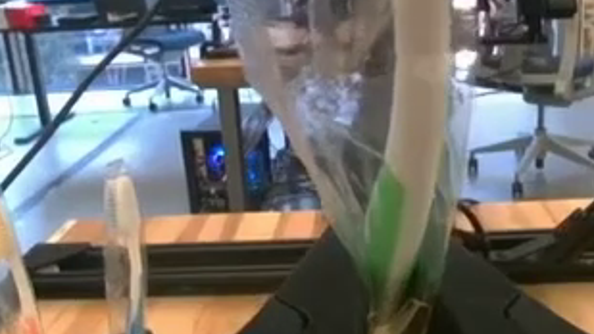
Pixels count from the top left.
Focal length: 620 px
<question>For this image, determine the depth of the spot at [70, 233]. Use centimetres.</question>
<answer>The camera sees the spot at [70, 233] at a depth of 72.6 centimetres.</answer>
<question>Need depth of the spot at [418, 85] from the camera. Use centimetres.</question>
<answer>The depth at the spot at [418, 85] is 7.4 centimetres.</answer>
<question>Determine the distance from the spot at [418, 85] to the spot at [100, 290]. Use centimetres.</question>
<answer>From the spot at [418, 85] to the spot at [100, 290] it is 58.1 centimetres.</answer>
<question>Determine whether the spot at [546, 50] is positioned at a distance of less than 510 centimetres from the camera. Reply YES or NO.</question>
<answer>YES</answer>
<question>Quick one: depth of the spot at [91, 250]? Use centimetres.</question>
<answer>In camera coordinates, the spot at [91, 250] has a depth of 66.3 centimetres.</answer>
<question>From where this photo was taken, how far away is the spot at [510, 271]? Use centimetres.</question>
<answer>Seen from the camera, the spot at [510, 271] lies at a depth of 56.1 centimetres.</answer>
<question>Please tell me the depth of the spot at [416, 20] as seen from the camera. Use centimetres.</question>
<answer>The range from the camera to the spot at [416, 20] is 7.2 centimetres.</answer>
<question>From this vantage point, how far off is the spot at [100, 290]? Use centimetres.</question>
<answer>Looking through the camera, the spot at [100, 290] is about 60.5 centimetres away.</answer>
